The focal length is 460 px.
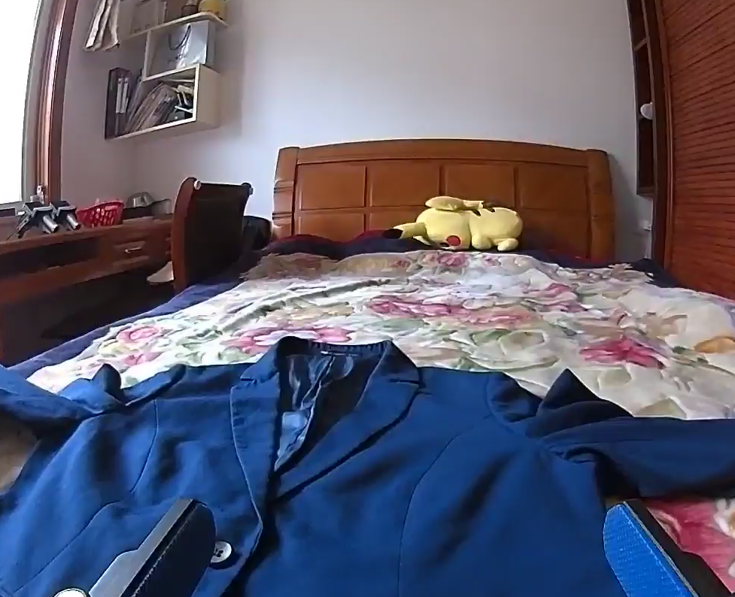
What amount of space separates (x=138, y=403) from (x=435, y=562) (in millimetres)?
338

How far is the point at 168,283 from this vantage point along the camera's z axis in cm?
161.2

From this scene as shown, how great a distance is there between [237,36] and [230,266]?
1283 mm

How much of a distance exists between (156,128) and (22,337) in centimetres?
118.4

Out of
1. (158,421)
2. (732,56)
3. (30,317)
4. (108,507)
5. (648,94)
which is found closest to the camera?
(108,507)

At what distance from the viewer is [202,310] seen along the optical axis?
1.034m

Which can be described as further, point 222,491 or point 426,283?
point 426,283

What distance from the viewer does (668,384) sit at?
46.0 centimetres

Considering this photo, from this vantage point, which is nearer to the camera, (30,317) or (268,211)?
(30,317)

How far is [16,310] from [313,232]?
3.956 ft

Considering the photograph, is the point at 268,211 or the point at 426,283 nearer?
the point at 426,283

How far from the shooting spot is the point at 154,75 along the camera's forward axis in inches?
73.45

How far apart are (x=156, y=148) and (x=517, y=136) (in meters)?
1.747

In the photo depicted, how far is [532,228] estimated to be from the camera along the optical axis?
1.777 metres

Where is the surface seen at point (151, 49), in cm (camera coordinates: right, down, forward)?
(-105.5, -124.3, 184.0)

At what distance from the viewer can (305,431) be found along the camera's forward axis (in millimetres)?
384

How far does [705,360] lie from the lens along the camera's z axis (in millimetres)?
539

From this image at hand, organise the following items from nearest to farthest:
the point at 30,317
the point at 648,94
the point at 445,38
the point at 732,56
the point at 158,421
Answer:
the point at 158,421, the point at 732,56, the point at 30,317, the point at 648,94, the point at 445,38

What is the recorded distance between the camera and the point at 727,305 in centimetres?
64.3

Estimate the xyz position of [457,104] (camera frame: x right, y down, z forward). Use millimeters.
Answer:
(366, -860, 1874)

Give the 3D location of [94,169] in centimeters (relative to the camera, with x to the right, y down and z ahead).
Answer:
(-129.4, -65.6, 187.1)

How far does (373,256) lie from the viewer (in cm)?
158.6

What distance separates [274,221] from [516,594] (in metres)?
1.911
